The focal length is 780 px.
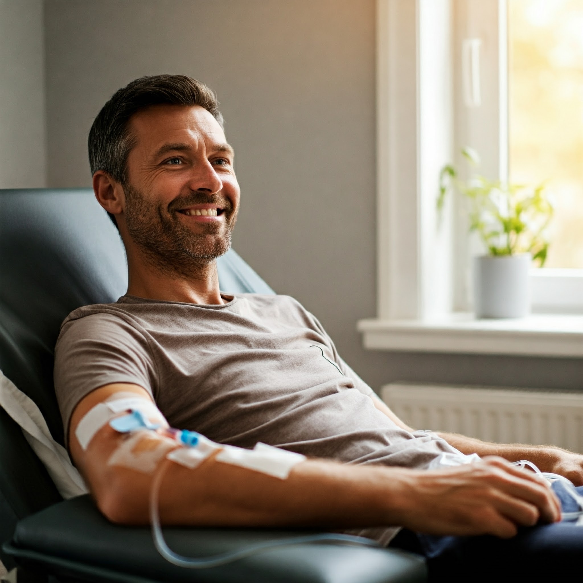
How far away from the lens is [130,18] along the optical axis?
2414 mm

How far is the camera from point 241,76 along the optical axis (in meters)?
2.31

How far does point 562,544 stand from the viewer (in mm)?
911

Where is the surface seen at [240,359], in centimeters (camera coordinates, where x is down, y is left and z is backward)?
(11, 8, -127)

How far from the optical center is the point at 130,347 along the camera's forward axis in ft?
3.76

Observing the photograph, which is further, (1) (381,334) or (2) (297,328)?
(1) (381,334)

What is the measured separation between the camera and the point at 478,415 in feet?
6.78

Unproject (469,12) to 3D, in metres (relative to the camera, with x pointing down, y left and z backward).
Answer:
(-0.82, -0.52, -2.28)

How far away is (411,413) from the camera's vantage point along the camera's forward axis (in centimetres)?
212

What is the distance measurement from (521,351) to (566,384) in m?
0.17

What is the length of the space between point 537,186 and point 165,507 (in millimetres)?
1702

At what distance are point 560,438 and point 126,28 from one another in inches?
68.9

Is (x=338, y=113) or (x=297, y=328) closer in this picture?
(x=297, y=328)

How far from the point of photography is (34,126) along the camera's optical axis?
2.46 meters

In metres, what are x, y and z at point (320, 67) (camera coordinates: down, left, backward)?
(-0.64, -0.08, -2.22)

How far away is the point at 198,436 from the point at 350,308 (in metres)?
1.33

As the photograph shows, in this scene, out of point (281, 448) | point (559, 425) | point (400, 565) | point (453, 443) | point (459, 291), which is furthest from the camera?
point (459, 291)

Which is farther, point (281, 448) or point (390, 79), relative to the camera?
point (390, 79)

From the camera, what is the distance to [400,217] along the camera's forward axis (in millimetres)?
2152

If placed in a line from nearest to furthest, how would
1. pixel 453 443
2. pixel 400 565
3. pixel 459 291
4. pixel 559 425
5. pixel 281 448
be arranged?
1. pixel 400 565
2. pixel 281 448
3. pixel 453 443
4. pixel 559 425
5. pixel 459 291

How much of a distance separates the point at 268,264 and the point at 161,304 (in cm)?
103

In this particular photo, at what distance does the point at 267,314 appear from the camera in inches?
59.5

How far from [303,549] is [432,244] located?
1.51m
